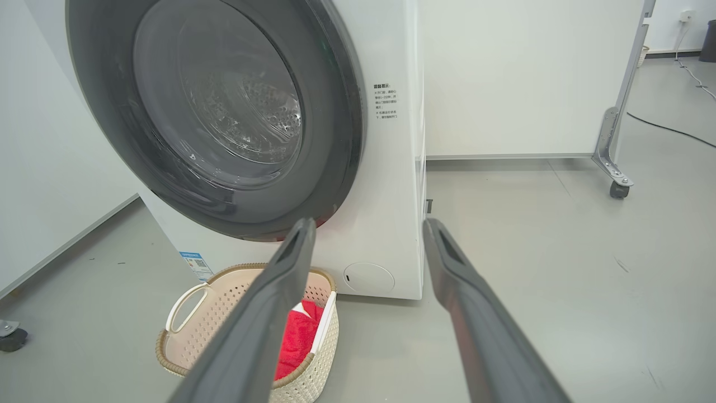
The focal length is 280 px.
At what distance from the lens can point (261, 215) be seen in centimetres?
47.5

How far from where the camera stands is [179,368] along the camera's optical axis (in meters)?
0.392

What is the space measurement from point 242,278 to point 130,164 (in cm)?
29.4

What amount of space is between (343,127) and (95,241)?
1236 millimetres

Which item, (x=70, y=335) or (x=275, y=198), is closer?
(x=275, y=198)

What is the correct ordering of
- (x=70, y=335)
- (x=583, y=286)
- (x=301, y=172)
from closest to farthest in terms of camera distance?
(x=301, y=172), (x=583, y=286), (x=70, y=335)

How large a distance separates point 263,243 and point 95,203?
0.935m

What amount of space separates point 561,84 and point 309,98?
0.824 m

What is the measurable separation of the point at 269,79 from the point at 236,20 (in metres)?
0.080

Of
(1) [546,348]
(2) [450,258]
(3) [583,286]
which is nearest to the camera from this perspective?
(2) [450,258]

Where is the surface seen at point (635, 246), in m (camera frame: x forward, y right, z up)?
(0.634, 0.673, -0.115)

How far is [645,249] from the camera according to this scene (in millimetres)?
622

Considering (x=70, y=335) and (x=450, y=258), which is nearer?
(x=450, y=258)

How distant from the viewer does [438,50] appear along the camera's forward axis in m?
0.820

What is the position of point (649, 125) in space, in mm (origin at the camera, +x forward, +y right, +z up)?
(1137, 1278, 318)

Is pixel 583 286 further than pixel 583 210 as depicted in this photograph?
No

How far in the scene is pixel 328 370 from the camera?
1.507 feet

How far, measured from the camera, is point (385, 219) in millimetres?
462

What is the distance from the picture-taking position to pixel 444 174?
1.047 metres

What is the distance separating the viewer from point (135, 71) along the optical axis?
41.8 cm

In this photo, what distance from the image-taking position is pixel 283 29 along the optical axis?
30.7 cm

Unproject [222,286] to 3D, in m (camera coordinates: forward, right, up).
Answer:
(0.564, -0.273, -0.179)

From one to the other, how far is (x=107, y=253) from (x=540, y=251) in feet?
4.488
